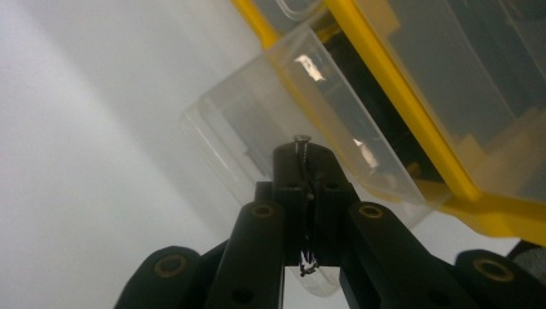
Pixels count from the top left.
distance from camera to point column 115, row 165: 8.6 inches
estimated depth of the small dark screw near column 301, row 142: 4.8 inches
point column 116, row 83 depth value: 8.5 inches
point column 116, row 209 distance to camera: 8.7 inches
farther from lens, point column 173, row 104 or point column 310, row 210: point column 173, row 104
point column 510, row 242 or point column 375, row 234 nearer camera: point column 375, row 234
